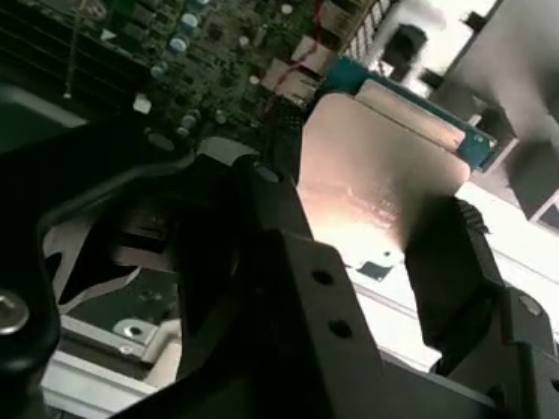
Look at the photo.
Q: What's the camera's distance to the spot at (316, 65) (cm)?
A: Approximately 29.6 centimetres.
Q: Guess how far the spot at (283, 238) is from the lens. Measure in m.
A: Approximately 0.091 metres.
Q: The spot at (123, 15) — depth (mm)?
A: Approximately 319 millimetres.
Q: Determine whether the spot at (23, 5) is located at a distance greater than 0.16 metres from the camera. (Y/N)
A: Y.
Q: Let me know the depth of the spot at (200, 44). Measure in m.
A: Approximately 0.324 metres.
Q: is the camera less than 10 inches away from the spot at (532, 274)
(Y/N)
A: N.
